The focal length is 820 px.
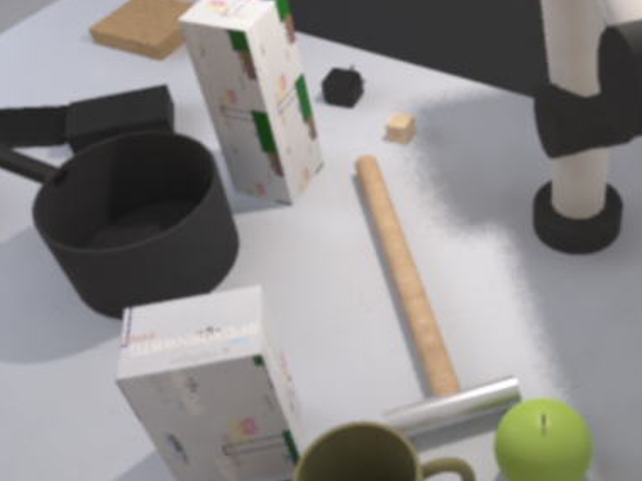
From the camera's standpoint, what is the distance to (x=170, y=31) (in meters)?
1.144

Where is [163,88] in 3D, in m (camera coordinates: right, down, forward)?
(-0.186, -0.183, 1.031)

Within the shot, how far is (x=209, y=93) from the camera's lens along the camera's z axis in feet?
2.707

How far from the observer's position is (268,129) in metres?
0.820

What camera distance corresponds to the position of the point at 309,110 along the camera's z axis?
87.3 cm

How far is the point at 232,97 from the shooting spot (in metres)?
0.812

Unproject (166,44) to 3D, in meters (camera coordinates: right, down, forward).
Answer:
(-0.201, -0.260, 1.138)

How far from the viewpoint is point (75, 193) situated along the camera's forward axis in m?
0.863

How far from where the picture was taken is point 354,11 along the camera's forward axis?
4.415ft

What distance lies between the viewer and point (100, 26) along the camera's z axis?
1182 mm

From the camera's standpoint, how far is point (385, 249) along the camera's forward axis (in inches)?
31.08

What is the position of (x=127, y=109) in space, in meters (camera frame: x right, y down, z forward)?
(-0.223, -0.154, 1.011)

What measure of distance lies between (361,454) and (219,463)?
4.78 inches
